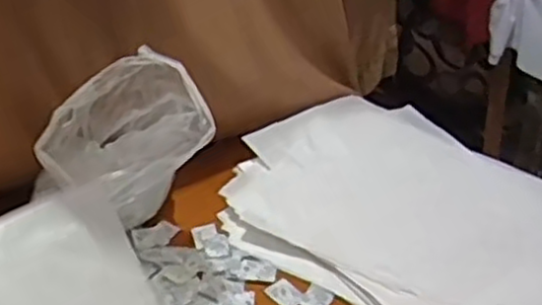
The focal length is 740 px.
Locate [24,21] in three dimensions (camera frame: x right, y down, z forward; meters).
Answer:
(-0.265, -0.141, 0.794)

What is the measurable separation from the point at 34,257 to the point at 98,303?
3.7 centimetres

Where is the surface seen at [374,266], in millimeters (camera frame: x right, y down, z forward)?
(115, 126, 819)

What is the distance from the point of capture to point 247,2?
874 mm

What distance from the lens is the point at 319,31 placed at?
1001 millimetres

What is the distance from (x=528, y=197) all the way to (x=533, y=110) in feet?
2.77

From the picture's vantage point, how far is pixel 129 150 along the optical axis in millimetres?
783

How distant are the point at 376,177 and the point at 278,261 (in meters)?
0.17

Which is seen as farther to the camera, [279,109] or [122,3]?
[279,109]

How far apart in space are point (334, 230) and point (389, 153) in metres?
0.15

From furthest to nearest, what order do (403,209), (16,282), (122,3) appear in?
(403,209) → (122,3) → (16,282)

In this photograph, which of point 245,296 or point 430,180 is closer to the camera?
point 245,296

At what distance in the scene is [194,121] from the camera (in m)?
0.71

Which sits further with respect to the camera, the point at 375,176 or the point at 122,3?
the point at 375,176

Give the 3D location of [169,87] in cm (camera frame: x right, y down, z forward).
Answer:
(-10.1, -6.5, 73.9)

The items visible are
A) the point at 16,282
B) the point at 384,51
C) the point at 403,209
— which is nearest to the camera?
the point at 16,282

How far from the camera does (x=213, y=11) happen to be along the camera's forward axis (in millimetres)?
843

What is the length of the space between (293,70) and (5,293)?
651 mm

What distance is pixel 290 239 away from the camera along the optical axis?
2.767 feet

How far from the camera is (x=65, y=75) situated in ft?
2.75

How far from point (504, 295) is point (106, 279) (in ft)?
1.70

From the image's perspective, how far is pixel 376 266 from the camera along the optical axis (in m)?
0.82

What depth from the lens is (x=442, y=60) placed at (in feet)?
6.45
